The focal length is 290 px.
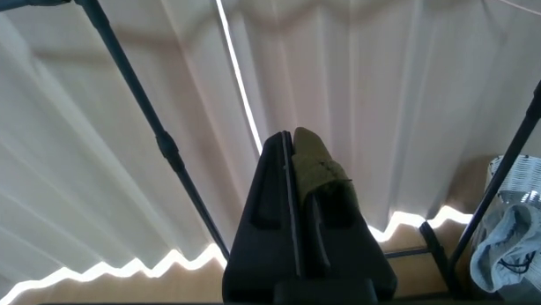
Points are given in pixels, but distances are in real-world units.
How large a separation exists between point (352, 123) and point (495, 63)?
0.377m

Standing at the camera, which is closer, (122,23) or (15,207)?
(122,23)

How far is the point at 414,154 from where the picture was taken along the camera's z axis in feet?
3.219

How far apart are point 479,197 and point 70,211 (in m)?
1.563

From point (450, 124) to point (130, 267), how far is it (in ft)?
4.770

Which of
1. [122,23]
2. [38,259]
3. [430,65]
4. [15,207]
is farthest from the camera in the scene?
[38,259]

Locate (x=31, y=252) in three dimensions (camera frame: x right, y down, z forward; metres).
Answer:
(-1.027, 0.430, 1.235)

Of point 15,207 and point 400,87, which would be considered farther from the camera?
point 15,207

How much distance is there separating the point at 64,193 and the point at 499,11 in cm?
133.7

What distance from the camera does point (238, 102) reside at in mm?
781

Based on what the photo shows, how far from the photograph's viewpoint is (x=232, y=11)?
597mm

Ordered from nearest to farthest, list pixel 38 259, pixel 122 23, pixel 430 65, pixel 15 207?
pixel 122 23 < pixel 430 65 < pixel 15 207 < pixel 38 259

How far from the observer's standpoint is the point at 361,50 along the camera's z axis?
0.700m

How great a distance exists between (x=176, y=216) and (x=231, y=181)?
0.288m

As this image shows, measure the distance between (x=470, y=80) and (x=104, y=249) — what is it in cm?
149.6

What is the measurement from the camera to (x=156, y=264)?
135.3cm

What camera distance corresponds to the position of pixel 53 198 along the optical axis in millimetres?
1016

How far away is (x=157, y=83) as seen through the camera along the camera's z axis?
27.66 inches

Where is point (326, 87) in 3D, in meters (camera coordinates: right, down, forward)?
(0.144, -0.166, 0.748)

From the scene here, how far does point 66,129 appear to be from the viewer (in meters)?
0.835

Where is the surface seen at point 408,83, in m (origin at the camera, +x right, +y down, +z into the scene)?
(0.349, -0.175, 0.734)

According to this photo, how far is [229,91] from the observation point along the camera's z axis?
75.8cm
